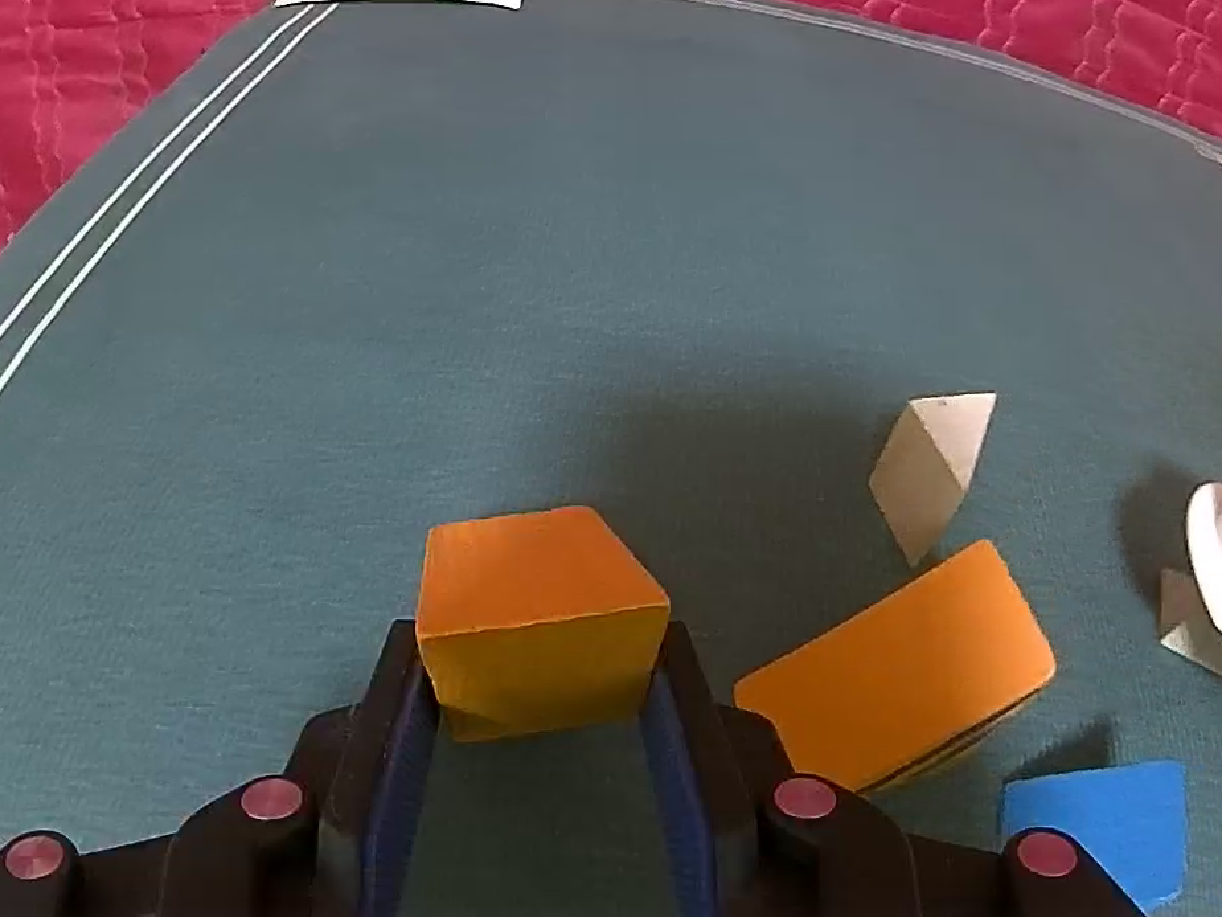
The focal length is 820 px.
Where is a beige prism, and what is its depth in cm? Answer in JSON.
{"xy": [933, 469], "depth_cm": 16.5}
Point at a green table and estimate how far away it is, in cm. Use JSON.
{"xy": [410, 297], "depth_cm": 23.1}
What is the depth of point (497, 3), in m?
0.423
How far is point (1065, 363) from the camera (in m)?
0.237
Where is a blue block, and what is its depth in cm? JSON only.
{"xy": [1104, 826], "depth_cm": 11.2}
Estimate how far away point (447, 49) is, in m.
0.371
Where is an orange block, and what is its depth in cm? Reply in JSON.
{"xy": [538, 614], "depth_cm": 9.9}
